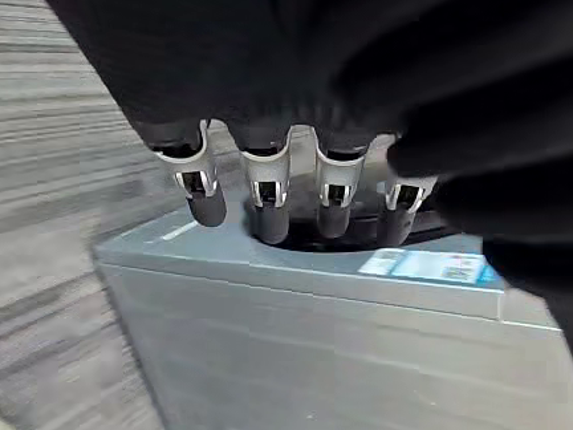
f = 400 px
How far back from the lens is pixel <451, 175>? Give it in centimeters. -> About 7.6 centimeters.
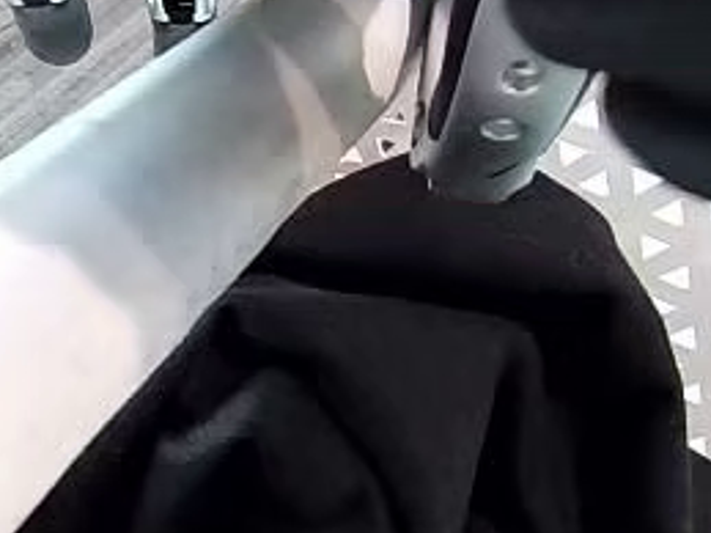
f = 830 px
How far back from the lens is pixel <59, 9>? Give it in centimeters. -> About 15.0 centimeters.
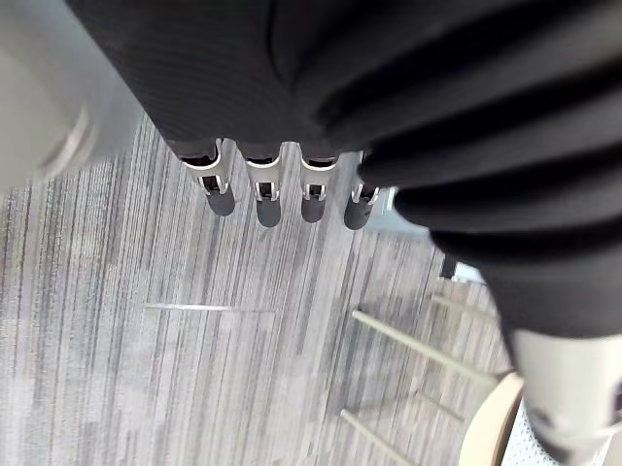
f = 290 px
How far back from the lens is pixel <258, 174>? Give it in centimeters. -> About 14.2 centimeters.
